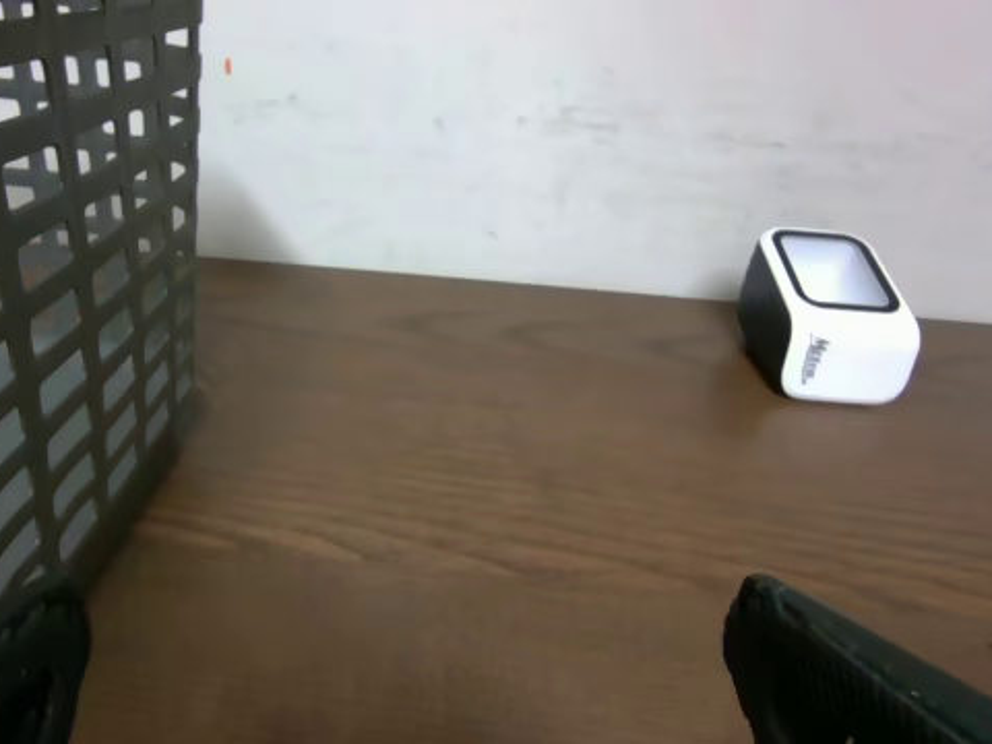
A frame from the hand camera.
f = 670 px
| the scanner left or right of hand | right |
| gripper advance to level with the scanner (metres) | 0.337 |
